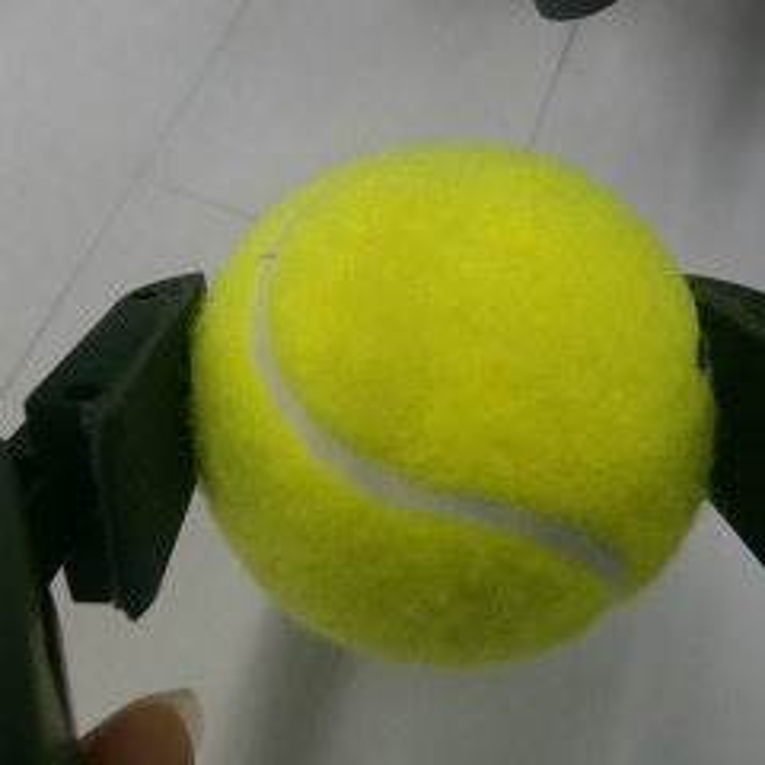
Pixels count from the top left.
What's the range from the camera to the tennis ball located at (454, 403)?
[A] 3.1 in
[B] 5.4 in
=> A
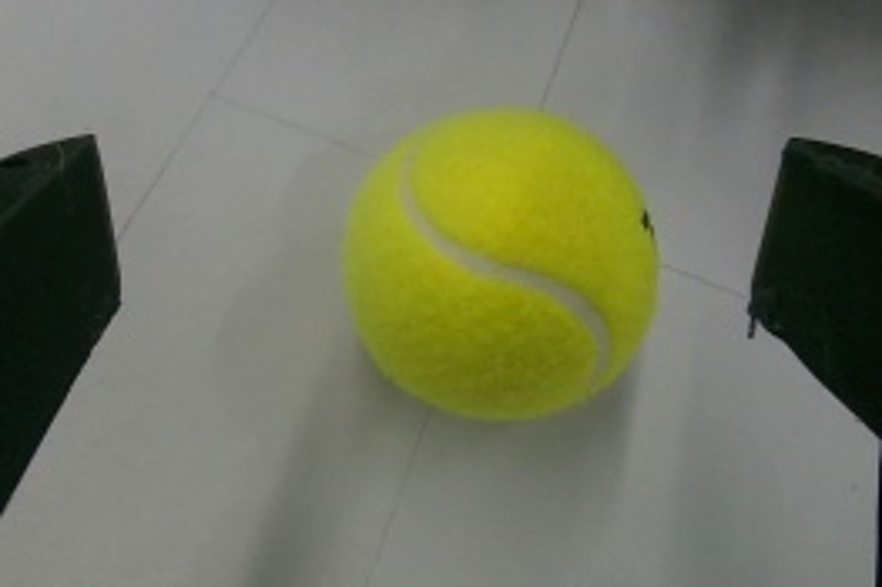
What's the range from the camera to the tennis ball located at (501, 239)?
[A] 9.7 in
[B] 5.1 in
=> B
